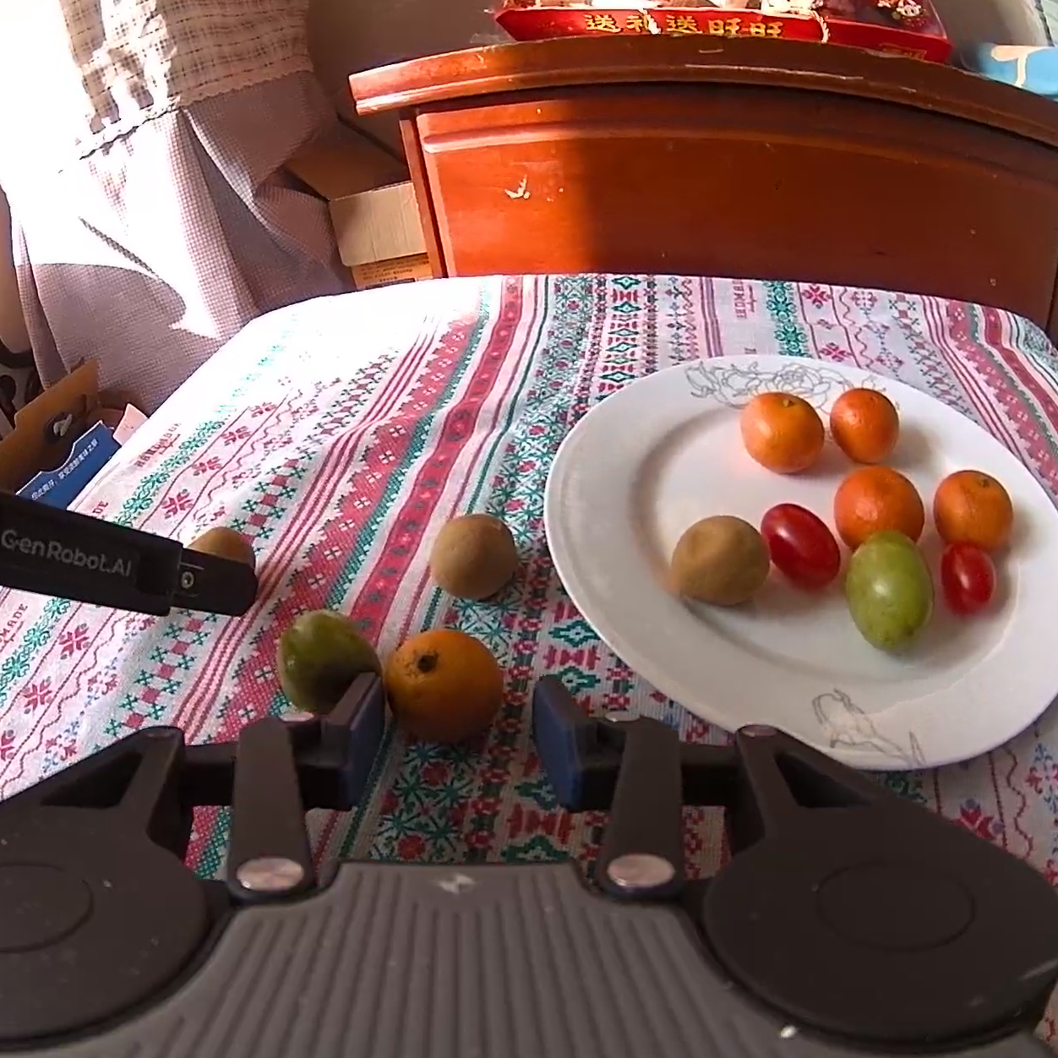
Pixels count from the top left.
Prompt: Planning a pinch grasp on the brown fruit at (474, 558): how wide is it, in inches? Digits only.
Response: 1.1

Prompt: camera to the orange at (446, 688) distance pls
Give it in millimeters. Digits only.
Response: 152

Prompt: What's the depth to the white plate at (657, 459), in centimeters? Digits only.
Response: 23.2

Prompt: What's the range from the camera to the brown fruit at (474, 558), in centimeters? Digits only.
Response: 19.4

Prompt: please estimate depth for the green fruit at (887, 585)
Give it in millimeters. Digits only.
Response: 143

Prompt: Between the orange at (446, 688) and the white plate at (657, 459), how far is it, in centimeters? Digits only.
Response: 13.1

